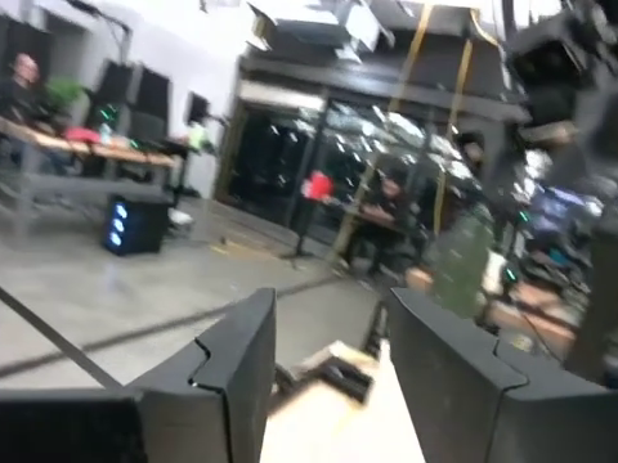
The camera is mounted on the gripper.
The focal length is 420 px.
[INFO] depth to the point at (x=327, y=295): 426cm
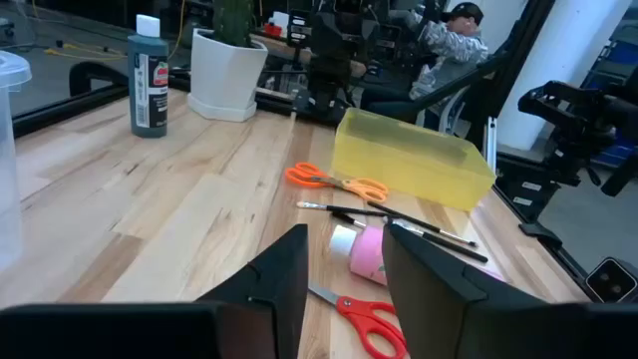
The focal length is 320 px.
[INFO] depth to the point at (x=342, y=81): 69cm
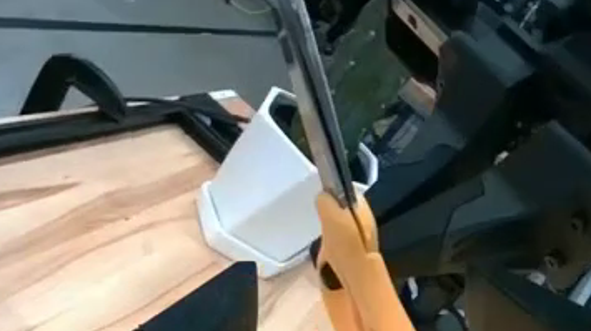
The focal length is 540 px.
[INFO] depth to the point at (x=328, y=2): 480cm
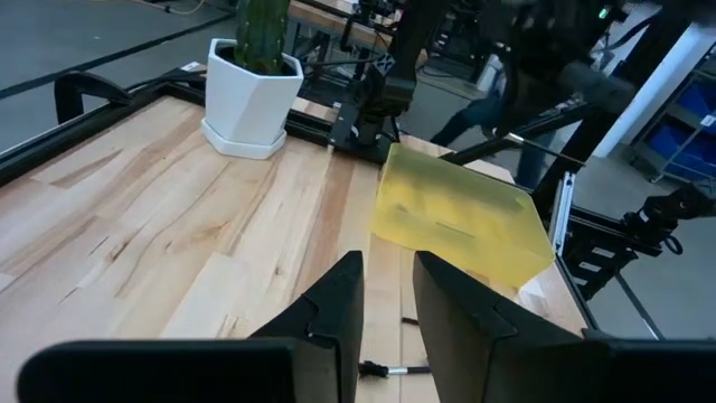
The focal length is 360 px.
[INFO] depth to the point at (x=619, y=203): 311cm
